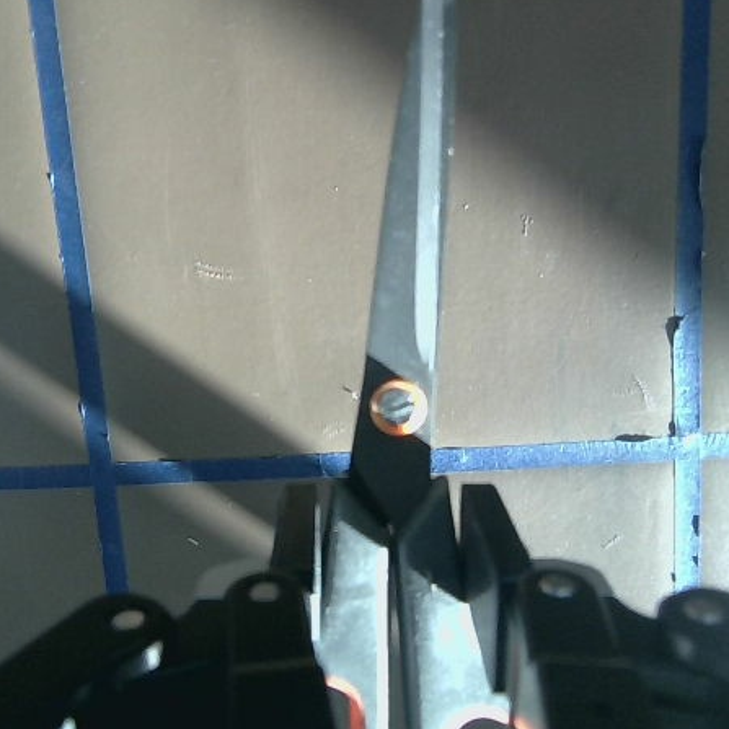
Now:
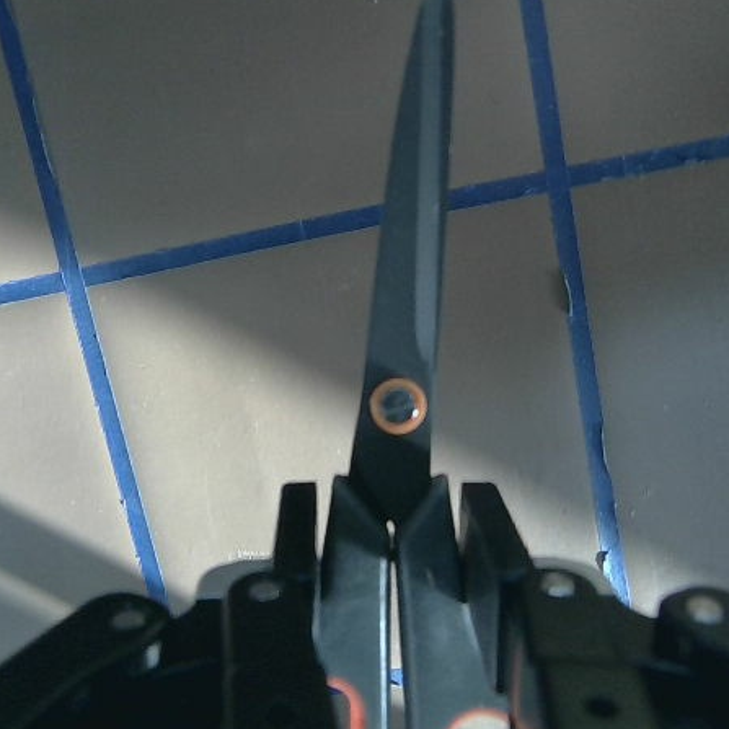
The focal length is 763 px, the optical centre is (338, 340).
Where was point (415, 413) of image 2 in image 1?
moved
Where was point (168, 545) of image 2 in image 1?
[117, 249]
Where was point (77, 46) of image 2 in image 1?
out of view
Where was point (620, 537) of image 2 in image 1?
[708, 300]
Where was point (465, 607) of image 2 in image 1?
moved
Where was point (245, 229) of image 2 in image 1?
out of view
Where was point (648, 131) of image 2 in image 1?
out of view
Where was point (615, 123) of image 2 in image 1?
out of view
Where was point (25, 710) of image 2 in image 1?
on the gripper
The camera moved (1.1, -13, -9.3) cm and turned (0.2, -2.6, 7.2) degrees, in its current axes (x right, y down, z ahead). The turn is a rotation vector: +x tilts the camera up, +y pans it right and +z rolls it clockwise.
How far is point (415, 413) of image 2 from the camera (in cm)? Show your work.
Same point in image 1: it moved, so can't triangulate
Depth ≈ 13.9 cm
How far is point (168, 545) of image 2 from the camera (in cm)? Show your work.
Same point in image 1: (117, 249)
Lens distortion: small
With the camera's turn undone = (117, 249) rotated by (-0.2, 2.6, -7.2) degrees = (145, 279)
Parallax in y = 279 − 545 = -266 px
Pixels from centre = 279 − 340 = -61 px
Depth = (focal length × move down − pixels from centre × move ahead) ÷ parallax = (763 × (-13) − (-61) × (-9.3)) ÷ (-266) = (-9919 − 567.3) ÷ (-266) = -10486.3 ÷ (-266) = 39.4 cm
